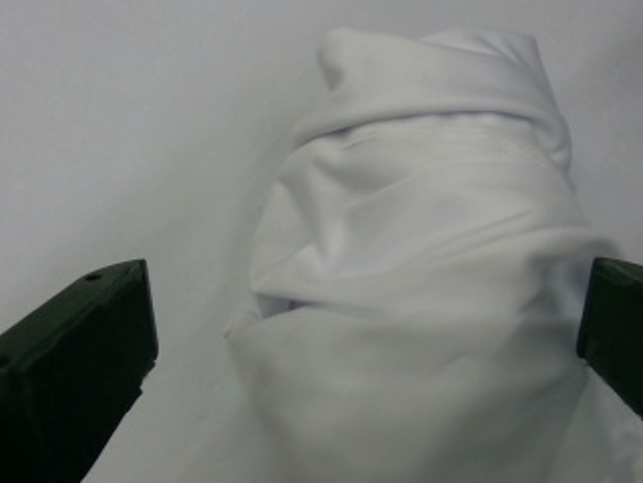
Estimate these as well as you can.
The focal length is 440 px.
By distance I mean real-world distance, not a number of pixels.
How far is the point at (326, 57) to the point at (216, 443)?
13.3 centimetres
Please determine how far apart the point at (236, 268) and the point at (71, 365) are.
11.2 centimetres
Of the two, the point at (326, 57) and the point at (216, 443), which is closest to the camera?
The point at (326, 57)
